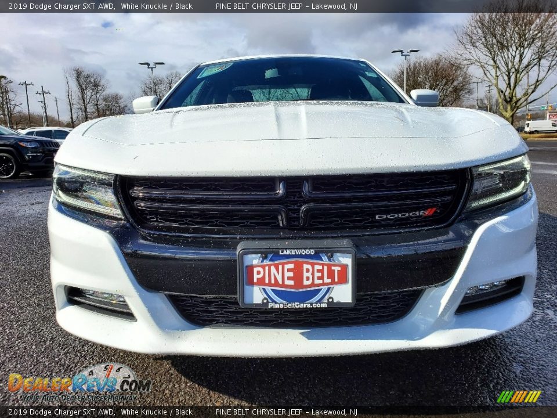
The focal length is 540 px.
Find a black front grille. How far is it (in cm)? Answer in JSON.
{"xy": [295, 202], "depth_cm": 179.1}
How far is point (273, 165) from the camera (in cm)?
174.2
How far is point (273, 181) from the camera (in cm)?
178.7
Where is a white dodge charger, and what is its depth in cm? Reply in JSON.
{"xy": [292, 216], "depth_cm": 179.9}
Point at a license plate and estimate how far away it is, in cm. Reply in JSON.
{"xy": [297, 274], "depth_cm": 173.7}
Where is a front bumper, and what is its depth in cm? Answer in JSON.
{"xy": [184, 337], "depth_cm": 180.7}
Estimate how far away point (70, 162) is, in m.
1.926
